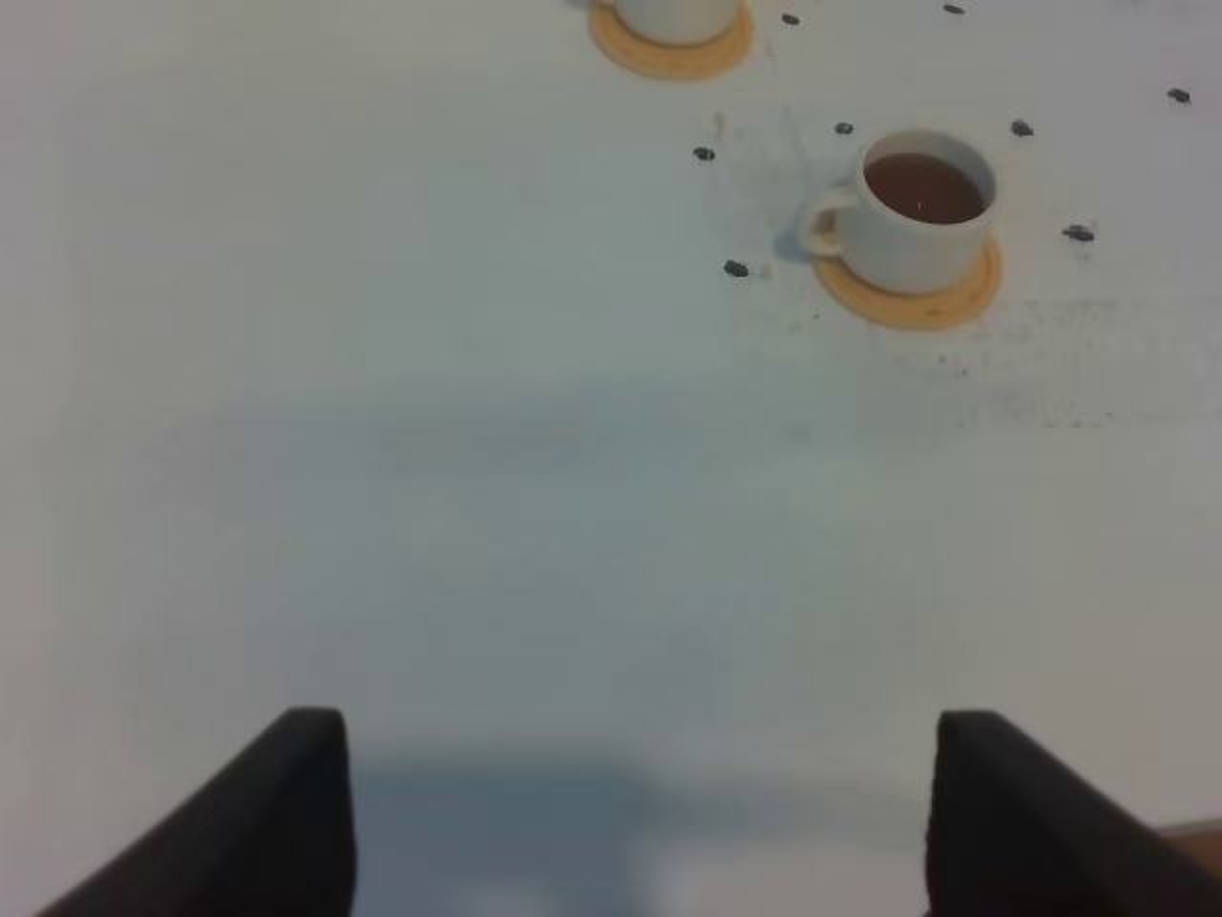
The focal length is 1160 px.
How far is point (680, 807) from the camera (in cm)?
32.4
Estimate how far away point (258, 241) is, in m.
0.426
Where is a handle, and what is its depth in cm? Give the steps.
Position in the image: (816, 228)
Opposite edges: (813, 252), (841, 185)
Size in pixels = sqrt((841 - 813)^2 + (252 - 185)^2) = 73 px
Real size: about 2.7 cm
Depth = focal length * real size / size in pixels = 1160 * 2.7 / 73 = 42.9 cm
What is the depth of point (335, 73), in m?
0.477
